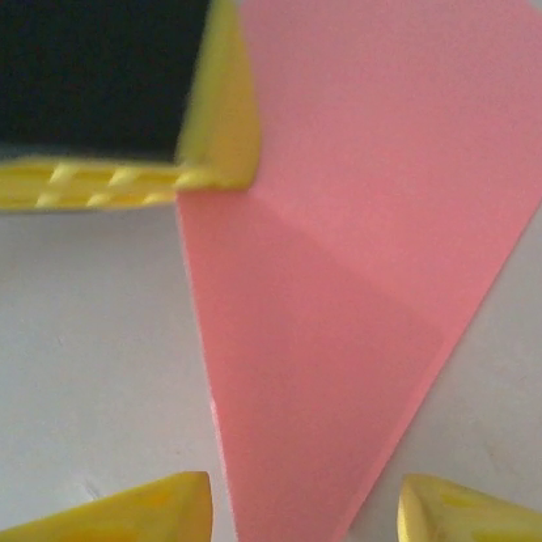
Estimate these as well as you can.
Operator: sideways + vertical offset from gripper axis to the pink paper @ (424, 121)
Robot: right 3.8 cm; up 5.4 cm
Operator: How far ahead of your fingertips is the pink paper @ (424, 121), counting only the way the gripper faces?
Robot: 10.5 cm
